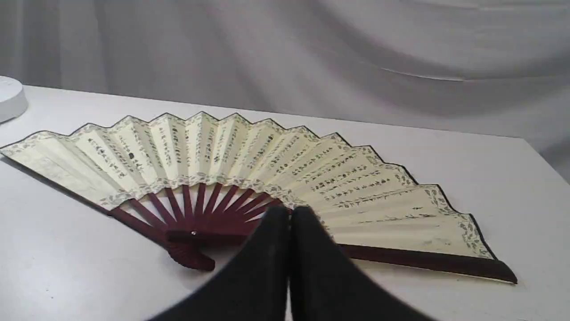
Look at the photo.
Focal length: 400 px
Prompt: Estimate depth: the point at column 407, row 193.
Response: 49.2 cm

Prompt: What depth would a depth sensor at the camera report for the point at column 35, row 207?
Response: 42.6 cm

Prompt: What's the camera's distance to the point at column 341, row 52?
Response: 141.9 cm

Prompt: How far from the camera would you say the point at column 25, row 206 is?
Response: 42.6 cm

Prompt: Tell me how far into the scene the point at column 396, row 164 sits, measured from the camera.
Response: 55.5 cm

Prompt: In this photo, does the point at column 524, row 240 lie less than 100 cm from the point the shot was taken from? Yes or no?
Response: yes

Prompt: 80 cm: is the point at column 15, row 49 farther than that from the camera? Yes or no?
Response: yes

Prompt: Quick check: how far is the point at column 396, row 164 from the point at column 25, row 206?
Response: 44.8 cm

